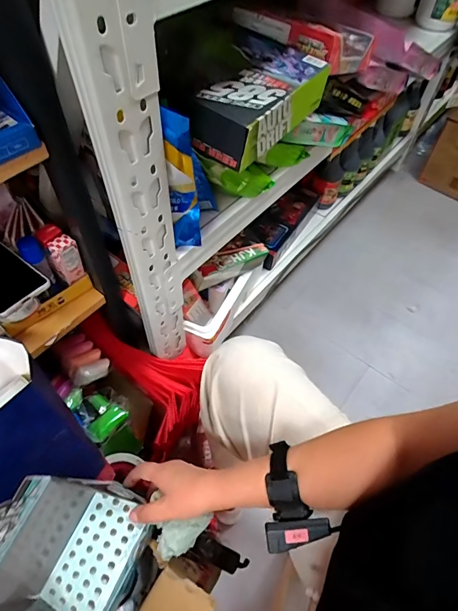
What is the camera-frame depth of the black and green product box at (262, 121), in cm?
57.7
